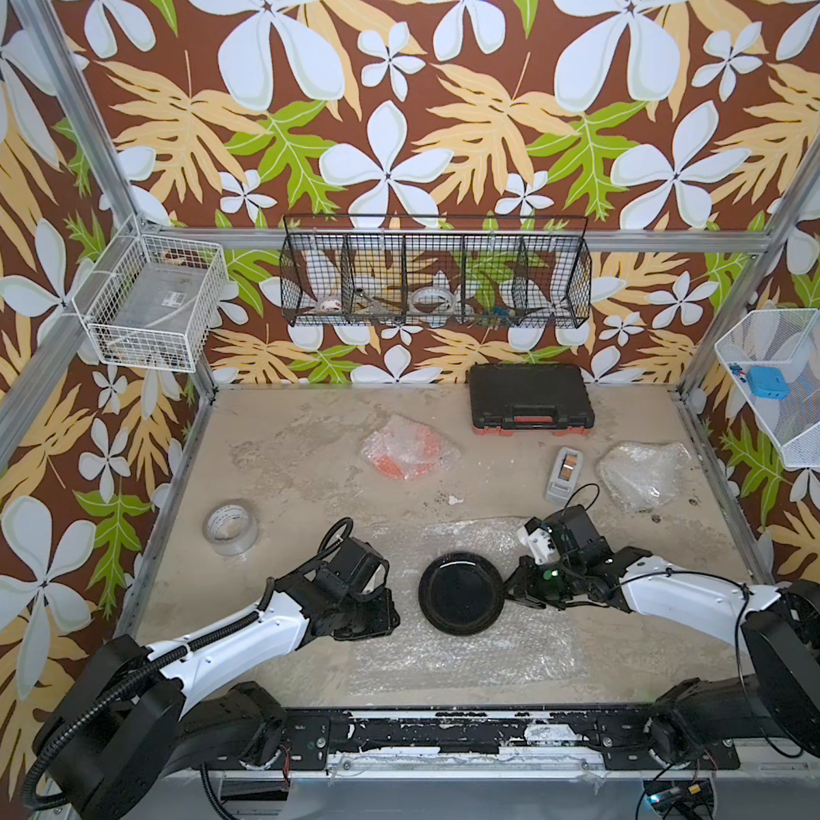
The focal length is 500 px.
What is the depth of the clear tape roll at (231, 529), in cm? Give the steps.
Real size ≈ 10.0 cm
Opposite edges: (231, 503), (231, 555)
Apparent size = 555 − 503 = 52 px
Depth = focal length × real size / apparent size = 500 × 10.0 / 52 = 96.2 cm
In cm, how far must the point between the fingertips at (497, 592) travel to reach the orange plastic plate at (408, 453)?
32.9
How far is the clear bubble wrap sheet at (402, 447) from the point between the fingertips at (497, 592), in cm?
35.2
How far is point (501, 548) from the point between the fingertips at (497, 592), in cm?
9.9
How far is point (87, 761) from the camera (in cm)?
41.8
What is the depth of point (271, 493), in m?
1.036
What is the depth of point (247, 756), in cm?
63.7
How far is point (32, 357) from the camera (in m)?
0.694
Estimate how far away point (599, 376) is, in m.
1.250
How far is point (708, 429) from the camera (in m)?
1.193
